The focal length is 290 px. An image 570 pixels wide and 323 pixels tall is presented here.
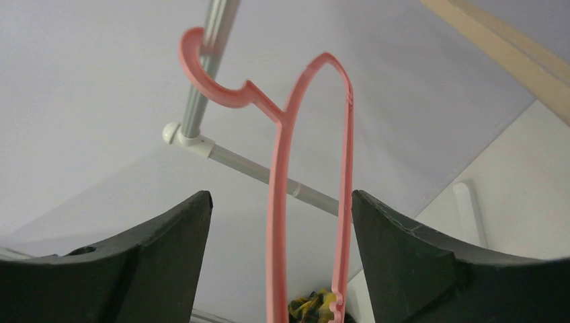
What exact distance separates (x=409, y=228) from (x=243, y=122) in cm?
52.9

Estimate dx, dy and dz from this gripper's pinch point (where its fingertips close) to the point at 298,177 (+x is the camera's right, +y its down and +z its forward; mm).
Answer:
(36, 18, 506)

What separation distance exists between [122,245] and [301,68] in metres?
0.506

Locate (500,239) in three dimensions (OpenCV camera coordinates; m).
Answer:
(0.373, 0.133, 0.495)

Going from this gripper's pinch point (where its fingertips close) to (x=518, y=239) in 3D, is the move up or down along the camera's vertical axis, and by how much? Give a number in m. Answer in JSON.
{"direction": "down", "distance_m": 0.109}

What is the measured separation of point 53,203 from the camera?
708 millimetres

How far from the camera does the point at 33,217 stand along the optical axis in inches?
28.74

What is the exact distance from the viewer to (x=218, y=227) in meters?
0.735

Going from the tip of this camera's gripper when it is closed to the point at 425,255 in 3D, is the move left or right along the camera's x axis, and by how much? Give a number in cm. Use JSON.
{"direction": "right", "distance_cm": 3.7}

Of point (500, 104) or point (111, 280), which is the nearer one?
point (111, 280)

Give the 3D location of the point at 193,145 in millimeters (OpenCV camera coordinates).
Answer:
(-111, -22, 361)

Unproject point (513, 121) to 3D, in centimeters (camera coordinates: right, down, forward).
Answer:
(45.7, -8.2, 57.2)

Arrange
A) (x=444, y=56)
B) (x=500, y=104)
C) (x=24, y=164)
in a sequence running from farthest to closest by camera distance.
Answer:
(x=24, y=164), (x=500, y=104), (x=444, y=56)

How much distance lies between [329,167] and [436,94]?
25.4 cm

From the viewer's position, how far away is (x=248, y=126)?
0.602m

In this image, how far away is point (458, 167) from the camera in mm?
630

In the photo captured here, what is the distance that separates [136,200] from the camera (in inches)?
27.51

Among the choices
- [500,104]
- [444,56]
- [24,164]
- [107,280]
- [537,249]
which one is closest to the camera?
[107,280]

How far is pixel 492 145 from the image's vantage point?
1.942ft

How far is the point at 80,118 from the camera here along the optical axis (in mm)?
595

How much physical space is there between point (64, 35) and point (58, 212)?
1.448ft

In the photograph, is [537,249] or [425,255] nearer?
[425,255]

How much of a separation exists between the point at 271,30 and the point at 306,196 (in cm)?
30.1

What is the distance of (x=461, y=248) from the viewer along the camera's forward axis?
0.075 metres

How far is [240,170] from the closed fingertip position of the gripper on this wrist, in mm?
244

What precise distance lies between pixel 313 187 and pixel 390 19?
1.201 ft

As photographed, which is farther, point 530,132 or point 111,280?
point 530,132
